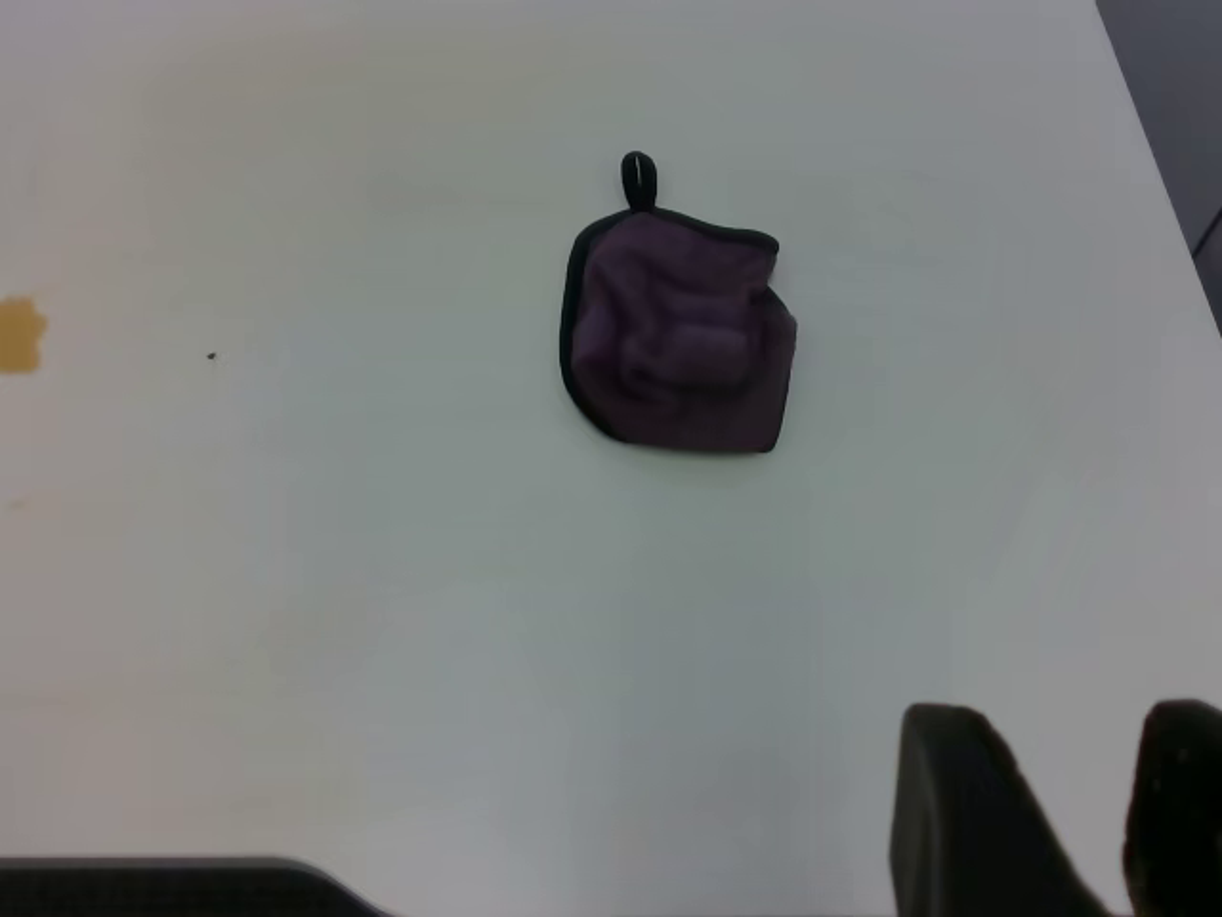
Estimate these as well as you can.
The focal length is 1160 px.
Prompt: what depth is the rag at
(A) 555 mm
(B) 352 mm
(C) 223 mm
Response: A

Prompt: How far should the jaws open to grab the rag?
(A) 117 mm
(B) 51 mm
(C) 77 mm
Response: A

